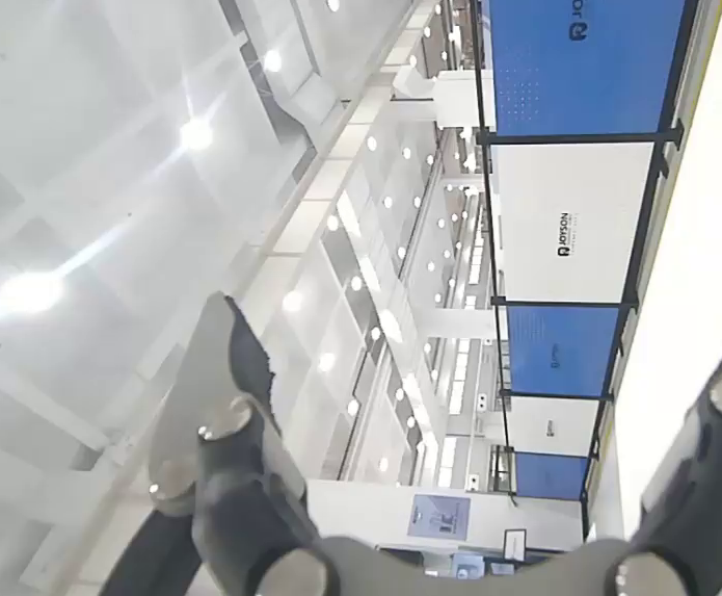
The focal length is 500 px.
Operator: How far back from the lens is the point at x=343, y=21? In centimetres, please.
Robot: Approx. 533.6 centimetres
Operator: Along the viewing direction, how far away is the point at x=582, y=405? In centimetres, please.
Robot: Approx. 388.8 centimetres
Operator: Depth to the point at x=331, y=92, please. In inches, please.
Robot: Approx. 211.8 inches
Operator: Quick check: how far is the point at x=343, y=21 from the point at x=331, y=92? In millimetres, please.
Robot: Approx. 823 millimetres
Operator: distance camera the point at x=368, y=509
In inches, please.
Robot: Approx. 228.2 inches
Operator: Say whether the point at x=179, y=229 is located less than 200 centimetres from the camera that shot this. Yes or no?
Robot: No
